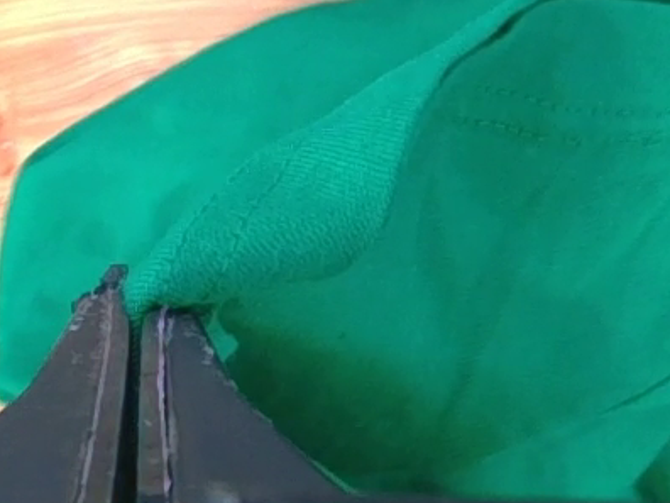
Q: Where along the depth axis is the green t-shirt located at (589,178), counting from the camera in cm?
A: 24.0 cm
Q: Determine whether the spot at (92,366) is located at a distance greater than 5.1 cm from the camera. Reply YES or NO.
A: YES
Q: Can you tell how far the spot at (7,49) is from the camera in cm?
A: 40.1 cm
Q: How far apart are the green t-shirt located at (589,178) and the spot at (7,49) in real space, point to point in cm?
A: 24.7 cm
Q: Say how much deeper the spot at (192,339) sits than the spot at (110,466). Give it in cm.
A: 3.3 cm
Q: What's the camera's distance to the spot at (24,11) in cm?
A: 39.5 cm
